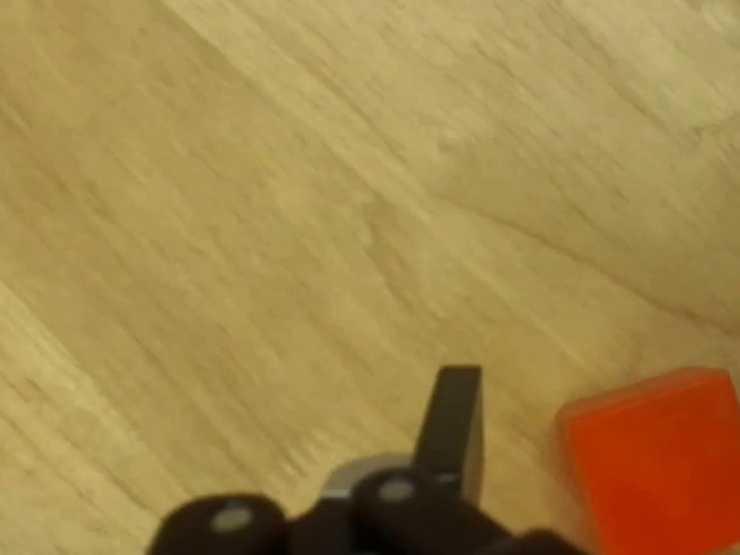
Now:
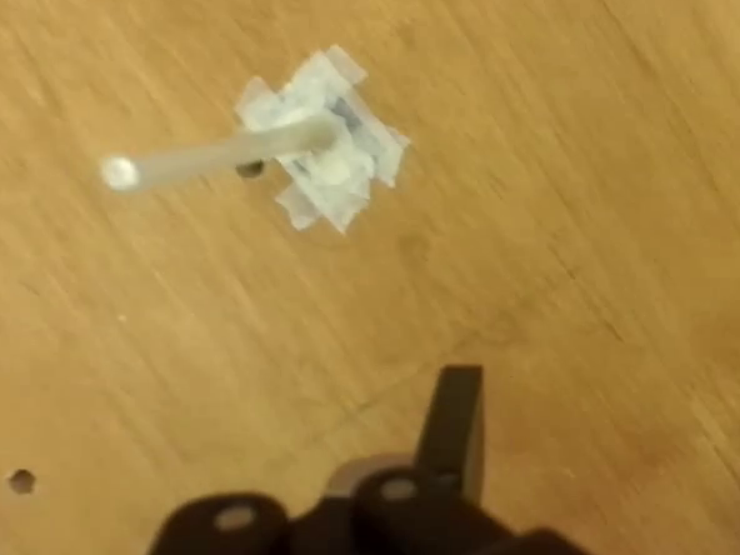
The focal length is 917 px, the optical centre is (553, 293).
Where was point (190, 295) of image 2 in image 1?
out of view
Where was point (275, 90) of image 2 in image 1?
out of view
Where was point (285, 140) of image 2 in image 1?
out of view
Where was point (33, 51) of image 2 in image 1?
out of view
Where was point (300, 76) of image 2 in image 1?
out of view
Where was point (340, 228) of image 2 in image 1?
out of view
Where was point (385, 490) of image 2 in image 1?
on the gripper
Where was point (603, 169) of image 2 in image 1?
out of view
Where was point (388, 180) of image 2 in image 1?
out of view
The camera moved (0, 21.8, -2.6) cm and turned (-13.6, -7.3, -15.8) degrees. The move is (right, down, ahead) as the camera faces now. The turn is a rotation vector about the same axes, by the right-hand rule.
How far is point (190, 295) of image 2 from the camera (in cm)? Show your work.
Same point in image 1: out of view, so can't triangulate
Depth by eye ≈ 28.3 cm
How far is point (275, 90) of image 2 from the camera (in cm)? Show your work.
Same point in image 1: out of view, so can't triangulate
Depth by eye ≈ 26.8 cm
